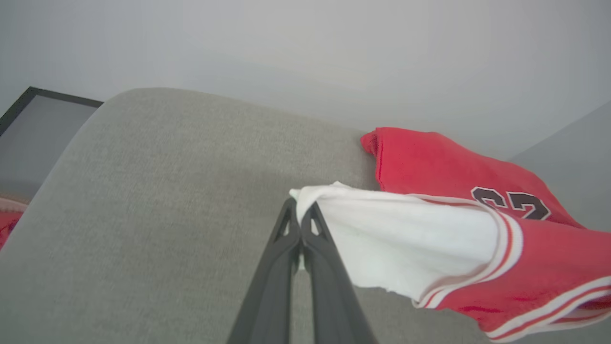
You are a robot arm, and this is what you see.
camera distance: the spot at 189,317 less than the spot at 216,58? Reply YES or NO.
YES
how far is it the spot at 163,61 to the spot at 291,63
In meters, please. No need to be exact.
0.30 meters
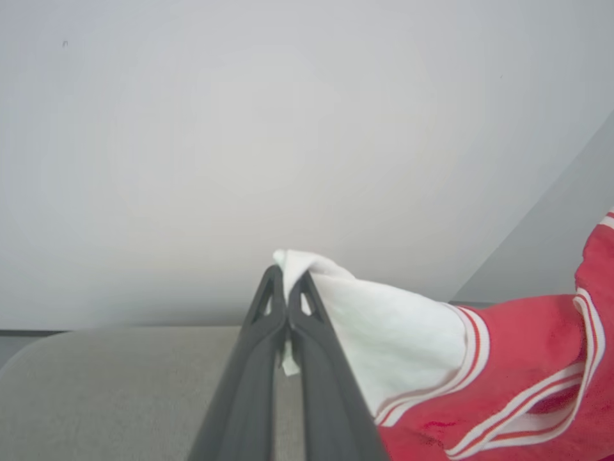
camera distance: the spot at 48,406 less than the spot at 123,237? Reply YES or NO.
YES
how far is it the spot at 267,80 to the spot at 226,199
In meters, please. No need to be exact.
0.22 meters
